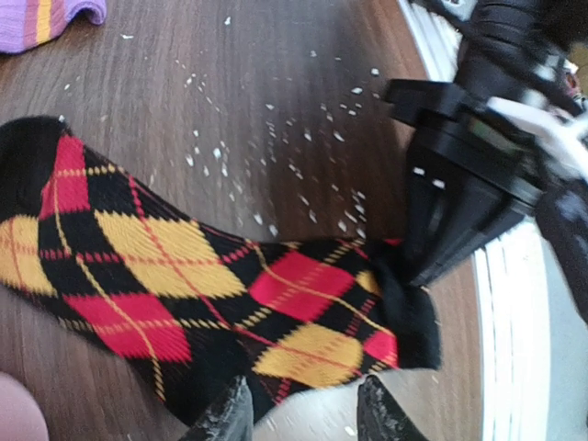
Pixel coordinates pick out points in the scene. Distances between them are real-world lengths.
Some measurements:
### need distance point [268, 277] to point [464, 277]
approximately 15.0 cm

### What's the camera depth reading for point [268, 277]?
approximately 14.5 cm

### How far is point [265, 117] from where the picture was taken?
approximately 17.0 cm

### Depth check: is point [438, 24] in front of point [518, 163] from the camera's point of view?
no

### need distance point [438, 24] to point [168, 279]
approximately 38.1 cm

